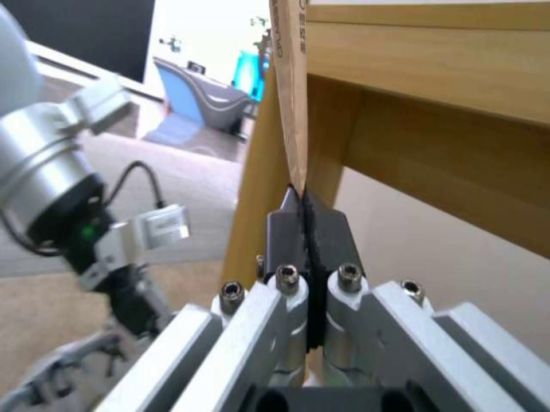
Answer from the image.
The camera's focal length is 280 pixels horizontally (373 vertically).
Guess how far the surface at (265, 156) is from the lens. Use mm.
667 millimetres.

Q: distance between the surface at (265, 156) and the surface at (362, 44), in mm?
277 millimetres.

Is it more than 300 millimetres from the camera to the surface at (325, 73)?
Yes.

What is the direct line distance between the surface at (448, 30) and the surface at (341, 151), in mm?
485 millimetres.

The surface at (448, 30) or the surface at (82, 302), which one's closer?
The surface at (448, 30).

